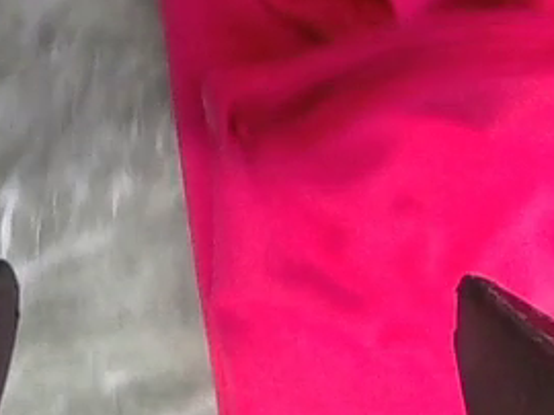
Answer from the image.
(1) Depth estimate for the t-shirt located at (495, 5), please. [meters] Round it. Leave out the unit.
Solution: 0.18
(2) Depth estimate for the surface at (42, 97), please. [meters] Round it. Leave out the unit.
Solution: 0.17
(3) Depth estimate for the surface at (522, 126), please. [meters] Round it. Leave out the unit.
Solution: 0.19
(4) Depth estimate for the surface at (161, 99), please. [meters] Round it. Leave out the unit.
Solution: 0.18
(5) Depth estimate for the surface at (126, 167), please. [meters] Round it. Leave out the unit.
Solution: 0.19
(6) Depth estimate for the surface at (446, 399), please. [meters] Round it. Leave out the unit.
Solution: 0.24
